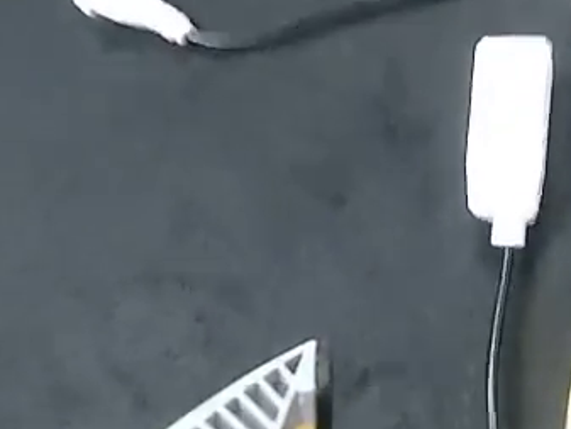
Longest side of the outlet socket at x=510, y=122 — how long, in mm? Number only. 56
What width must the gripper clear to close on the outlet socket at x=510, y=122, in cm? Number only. 2.1
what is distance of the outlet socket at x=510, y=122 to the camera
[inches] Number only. 8.0
